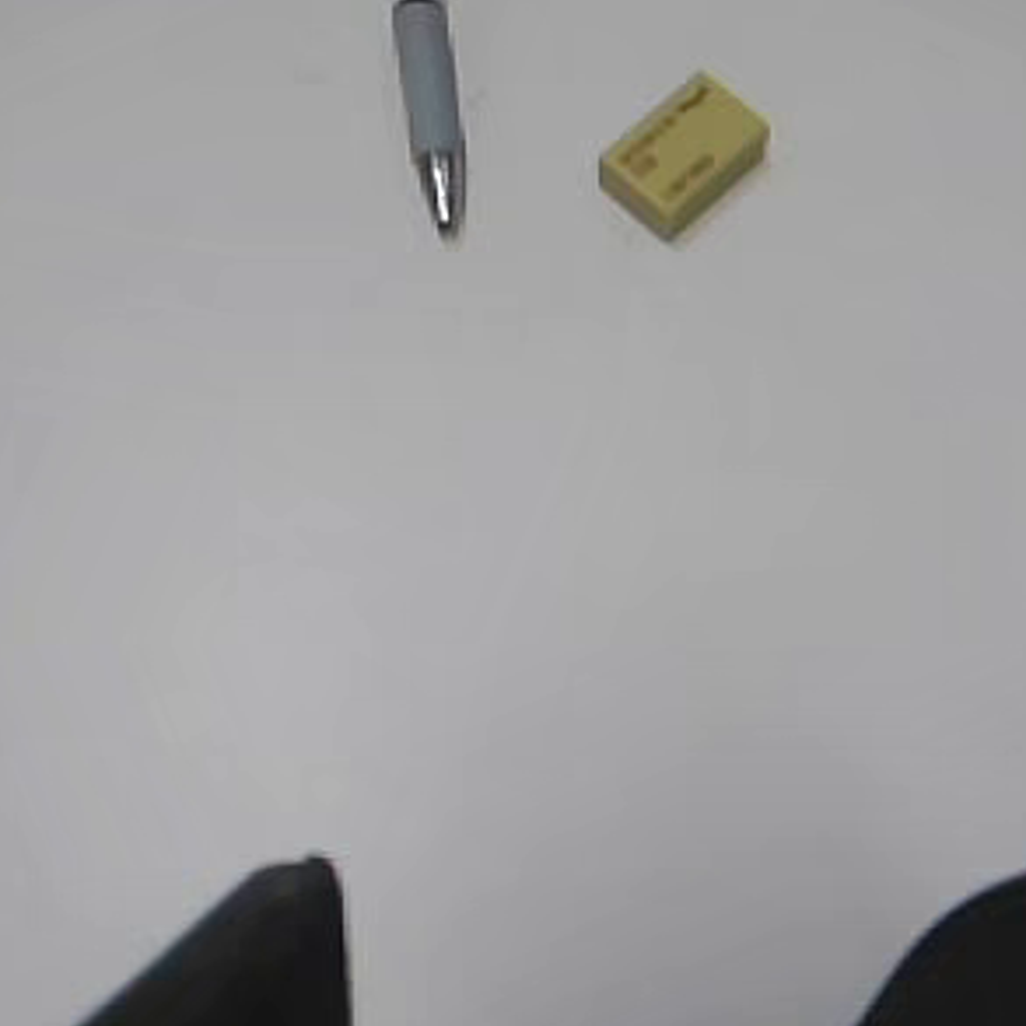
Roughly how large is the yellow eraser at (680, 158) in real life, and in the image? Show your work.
Physical size ≈ 3.3 cm
Edge pixels: (627, 207), (741, 103)
Size in pixels = √((741 − 627)² + (207 − 103)²) = 154 px
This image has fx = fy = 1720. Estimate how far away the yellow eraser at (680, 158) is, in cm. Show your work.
Distance from the camera = focal length × physical size / size in pixels = 1720 × 3.3 / 154 = 36.9 cm
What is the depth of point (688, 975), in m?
0.307
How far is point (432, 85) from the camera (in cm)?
36.7
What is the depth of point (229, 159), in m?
0.367
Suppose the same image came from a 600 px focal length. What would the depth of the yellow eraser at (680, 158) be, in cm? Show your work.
Distance from the camera = focal length × physical size / size in pixels = 600 × 3.3 / 154 = 12.9 cm
